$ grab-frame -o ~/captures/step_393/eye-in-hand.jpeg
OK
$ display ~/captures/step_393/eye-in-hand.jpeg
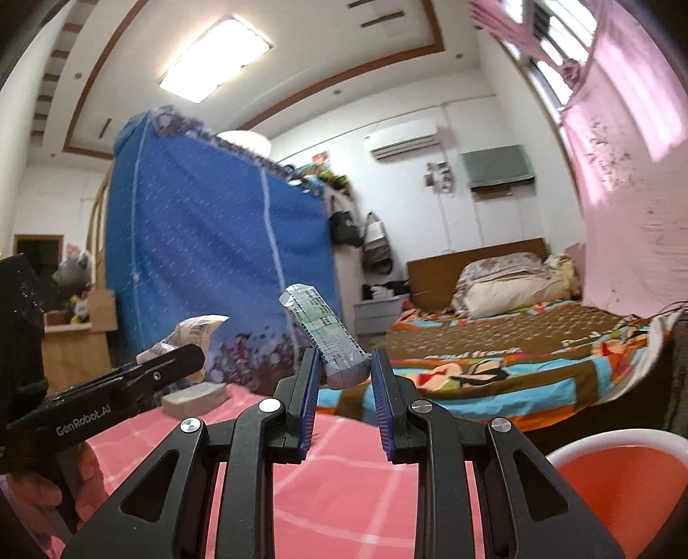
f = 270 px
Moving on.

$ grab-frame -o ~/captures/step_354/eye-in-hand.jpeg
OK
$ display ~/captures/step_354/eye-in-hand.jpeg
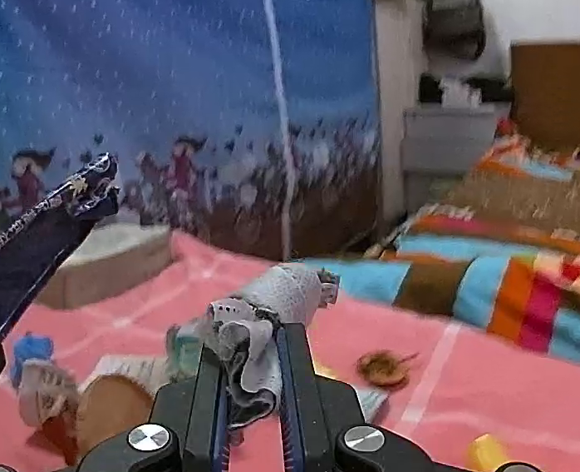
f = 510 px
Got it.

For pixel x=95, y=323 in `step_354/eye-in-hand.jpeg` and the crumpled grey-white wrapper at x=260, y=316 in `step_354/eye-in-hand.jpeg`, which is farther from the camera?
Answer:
Pixel x=95, y=323 in `step_354/eye-in-hand.jpeg`
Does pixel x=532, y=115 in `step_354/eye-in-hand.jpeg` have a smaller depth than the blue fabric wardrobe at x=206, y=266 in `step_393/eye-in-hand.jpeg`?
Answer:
Nope
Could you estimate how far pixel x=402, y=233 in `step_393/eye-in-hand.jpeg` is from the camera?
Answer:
2.55 metres
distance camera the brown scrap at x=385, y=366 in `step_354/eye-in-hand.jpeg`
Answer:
0.27 metres
